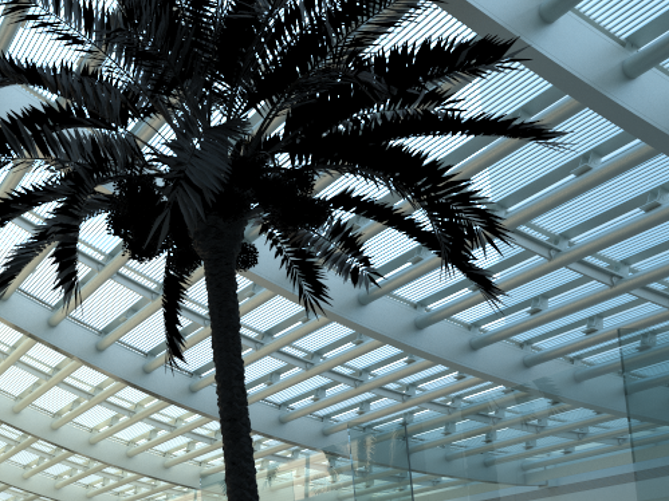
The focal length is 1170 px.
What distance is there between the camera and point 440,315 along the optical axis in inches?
646

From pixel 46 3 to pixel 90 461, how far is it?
2270cm

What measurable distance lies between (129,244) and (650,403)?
179 inches

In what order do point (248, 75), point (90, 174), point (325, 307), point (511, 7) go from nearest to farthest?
point (90, 174)
point (248, 75)
point (511, 7)
point (325, 307)

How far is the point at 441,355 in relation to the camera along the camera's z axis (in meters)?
16.9

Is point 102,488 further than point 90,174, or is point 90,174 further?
point 102,488

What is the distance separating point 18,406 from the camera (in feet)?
83.4

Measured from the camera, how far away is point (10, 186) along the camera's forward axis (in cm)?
1665

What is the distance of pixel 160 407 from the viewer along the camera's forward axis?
74.9 feet

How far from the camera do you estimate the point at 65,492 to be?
105 ft

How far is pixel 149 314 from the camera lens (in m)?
18.8

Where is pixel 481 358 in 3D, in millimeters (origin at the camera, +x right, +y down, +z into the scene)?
(2132, 1567, 17283)

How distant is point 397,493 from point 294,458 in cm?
191

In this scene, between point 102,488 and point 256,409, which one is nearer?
point 256,409

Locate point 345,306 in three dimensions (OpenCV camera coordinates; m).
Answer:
(0.15, 0.77, 16.39)

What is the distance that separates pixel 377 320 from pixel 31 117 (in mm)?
7851

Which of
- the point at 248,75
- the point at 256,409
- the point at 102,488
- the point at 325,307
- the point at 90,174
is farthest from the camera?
the point at 102,488

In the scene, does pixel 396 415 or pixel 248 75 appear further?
pixel 396 415

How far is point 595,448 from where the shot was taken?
722cm

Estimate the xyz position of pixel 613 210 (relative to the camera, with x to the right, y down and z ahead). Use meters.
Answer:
(3.11, -0.38, 13.92)

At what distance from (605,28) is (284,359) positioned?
9327mm

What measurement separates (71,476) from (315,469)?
21.9 metres

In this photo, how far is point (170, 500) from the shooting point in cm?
1300
